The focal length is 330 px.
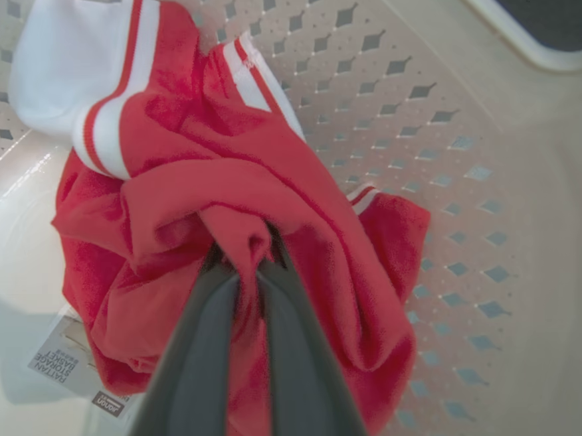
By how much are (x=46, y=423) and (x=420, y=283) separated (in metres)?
0.203

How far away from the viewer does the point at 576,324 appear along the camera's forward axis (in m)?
0.115

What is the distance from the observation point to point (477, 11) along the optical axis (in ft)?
0.314

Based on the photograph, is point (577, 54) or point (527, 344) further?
point (527, 344)

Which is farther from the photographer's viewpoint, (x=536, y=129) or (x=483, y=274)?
(x=483, y=274)

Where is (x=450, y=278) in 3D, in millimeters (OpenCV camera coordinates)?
(69, 26, 156)

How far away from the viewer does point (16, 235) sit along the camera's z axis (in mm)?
140

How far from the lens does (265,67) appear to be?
138 millimetres

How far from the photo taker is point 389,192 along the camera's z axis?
0.575 ft

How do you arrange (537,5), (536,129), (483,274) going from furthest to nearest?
(483,274) → (536,129) → (537,5)

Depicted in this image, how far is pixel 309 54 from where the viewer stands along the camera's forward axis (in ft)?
0.438

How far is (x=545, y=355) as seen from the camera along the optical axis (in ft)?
0.390

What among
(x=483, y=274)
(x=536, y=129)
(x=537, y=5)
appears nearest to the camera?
(x=537, y=5)

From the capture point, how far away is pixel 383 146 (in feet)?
0.513

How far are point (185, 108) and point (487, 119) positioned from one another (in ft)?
0.363

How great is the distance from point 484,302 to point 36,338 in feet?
0.681

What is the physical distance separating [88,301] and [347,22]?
14.7cm

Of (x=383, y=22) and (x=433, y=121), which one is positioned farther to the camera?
(x=433, y=121)

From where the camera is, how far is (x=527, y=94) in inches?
4.22

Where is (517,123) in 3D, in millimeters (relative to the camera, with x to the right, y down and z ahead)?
(74, -31, 115)

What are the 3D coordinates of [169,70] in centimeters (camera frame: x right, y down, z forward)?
(-5.0, -6.2, 12.6)

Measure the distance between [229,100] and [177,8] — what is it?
0.045m

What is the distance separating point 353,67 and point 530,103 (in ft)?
0.194
